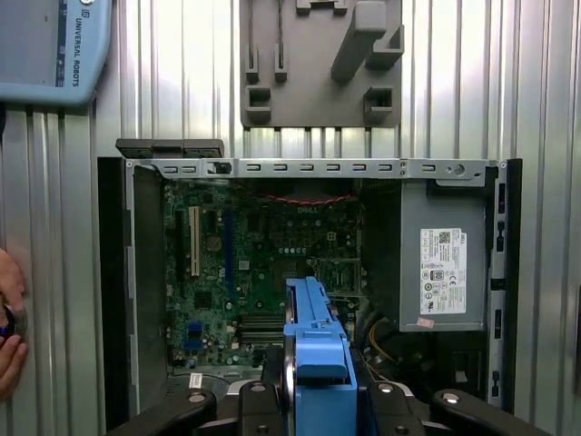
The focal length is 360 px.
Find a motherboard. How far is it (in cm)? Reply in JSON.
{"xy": [237, 241], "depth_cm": 45.7}
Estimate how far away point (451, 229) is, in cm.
32.2
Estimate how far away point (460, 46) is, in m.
0.476
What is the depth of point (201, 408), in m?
0.099
